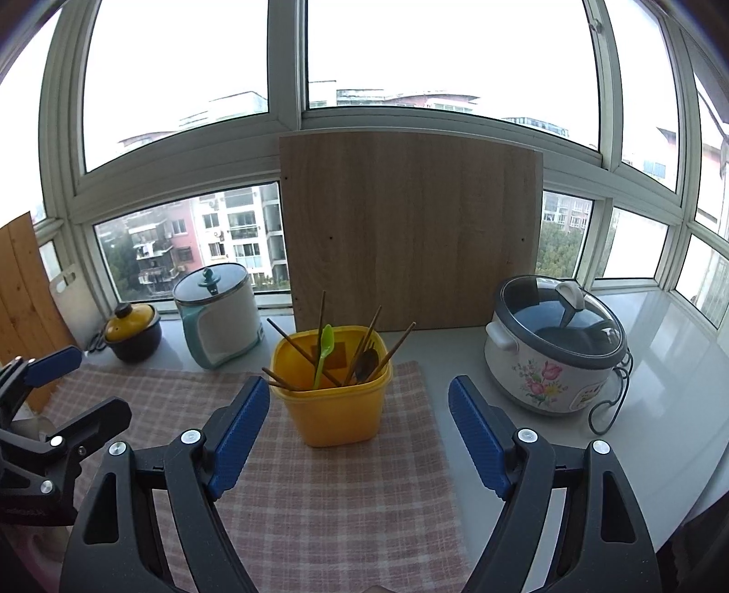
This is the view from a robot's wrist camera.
[INFO] the spot at pixel column 191, row 319 depth (from camera): 42.3 cm
[INFO] closer one (the spot at pixel column 302, row 483, the spot at pixel column 508, row 196): The spot at pixel column 302, row 483
[INFO] nearer item, the spot at pixel column 246, row 428 vs the spot at pixel column 226, row 155: The spot at pixel column 246, row 428
[INFO] the spot at pixel column 416, row 129-the spot at pixel column 410, row 445 closer to camera: The spot at pixel column 410, row 445
